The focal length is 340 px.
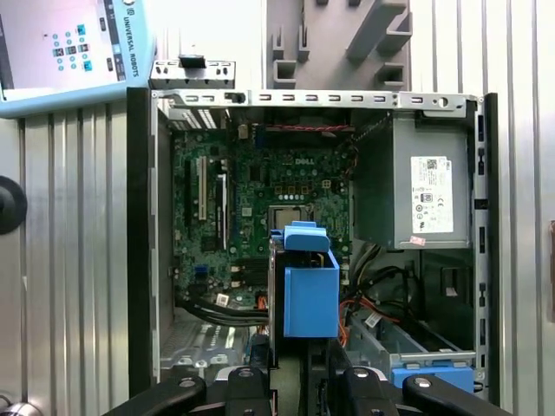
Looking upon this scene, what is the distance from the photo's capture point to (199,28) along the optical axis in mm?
490

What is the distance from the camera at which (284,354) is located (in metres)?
0.131

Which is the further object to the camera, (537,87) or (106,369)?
(537,87)

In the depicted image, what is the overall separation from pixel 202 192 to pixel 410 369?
31.8 cm

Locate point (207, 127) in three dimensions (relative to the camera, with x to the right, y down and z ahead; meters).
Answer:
(-0.093, -0.112, 0.456)

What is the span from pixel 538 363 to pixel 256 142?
1.776ft

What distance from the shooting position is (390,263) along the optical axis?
49.4cm

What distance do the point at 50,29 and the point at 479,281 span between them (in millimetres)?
607

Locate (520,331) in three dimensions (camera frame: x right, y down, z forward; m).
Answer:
(0.370, 0.182, 0.516)

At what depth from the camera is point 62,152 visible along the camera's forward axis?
478mm

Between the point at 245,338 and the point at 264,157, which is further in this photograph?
the point at 264,157

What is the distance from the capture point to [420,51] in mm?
510

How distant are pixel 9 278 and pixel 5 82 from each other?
0.266 meters

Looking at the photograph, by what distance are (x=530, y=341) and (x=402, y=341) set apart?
0.259m

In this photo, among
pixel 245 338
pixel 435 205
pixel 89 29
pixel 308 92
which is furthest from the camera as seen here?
pixel 89 29

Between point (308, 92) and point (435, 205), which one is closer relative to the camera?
point (308, 92)

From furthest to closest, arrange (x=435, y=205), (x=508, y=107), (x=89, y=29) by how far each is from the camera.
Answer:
(x=508, y=107), (x=89, y=29), (x=435, y=205)

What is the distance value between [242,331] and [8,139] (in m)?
0.418

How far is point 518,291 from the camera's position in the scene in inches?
20.32

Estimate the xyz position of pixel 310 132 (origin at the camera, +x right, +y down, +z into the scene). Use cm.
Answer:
(3.5, -8.4, 36.1)

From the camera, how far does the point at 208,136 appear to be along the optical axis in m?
0.472

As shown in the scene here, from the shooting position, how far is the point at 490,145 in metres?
0.335

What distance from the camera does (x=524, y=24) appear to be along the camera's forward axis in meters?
0.518
